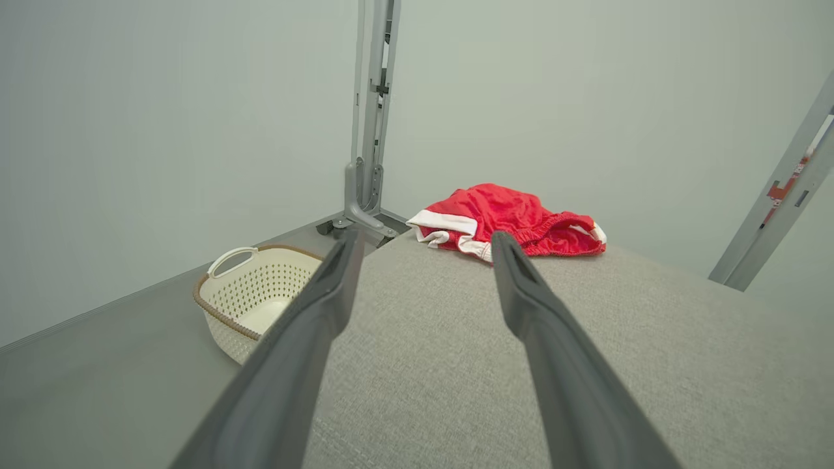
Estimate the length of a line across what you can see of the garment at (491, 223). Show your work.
Physical size ≈ 25.8 cm
Endpoints: (427, 207), (603, 251)
Size in pixels = √((603 − 427)² + (251 − 207)²) = 181 px
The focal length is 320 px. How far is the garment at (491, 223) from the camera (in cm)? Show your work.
Distance from the camera = focal length × physical size / size in pixels = 320 × 25.8 / 181 = 45.6 cm
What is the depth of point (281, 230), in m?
0.881
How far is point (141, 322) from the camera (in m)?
0.622
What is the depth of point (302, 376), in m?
0.064
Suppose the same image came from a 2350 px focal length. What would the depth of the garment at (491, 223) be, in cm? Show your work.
Distance from the camera = focal length × physical size / size in pixels = 2350 × 25.8 / 181 = 335.0 cm
